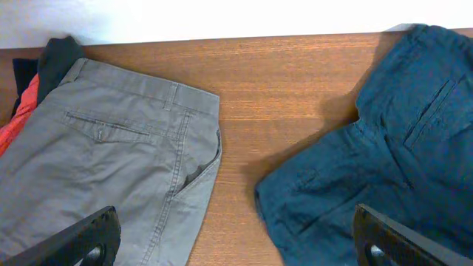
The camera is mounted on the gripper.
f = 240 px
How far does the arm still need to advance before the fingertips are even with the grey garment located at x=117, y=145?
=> about 25.0 centimeters
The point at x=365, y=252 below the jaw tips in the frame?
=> yes
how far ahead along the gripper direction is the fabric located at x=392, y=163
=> about 24.3 centimeters
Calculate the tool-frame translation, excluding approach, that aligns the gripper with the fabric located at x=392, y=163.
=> right 24.2 centimeters, then down 13.4 centimeters
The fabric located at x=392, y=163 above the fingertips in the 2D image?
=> yes
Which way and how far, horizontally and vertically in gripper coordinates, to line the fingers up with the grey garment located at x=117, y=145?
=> left 18.5 centimeters, then down 10.5 centimeters
